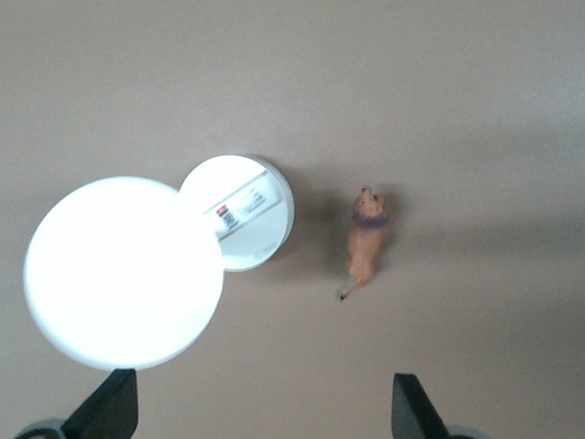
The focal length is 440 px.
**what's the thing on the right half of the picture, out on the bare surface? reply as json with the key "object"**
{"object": "small tan toy animal"}

**Of the lion at (365, 241) and the spot at pixel (100, 177), which is a longer way from the camera? Tell me briefly.**
Probably the spot at pixel (100, 177).

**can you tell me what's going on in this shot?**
a bright white globe with a round white base sits on a plain greyish-beige surface, with a little tan animal figure nearby. two dark gripper fingers poke in from the bottom edge, and nothing is being held between them.

**The spot at pixel (28, 90) — depth? Tell me briefly.**
19.6 inches from the camera.

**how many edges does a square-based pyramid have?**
a square-based pyramid has eight edges.

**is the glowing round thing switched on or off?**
it looks switched on

**please estimate depth for the spot at pixel (480, 332)
Tell me briefly.**
Looks like 17.7 inches.

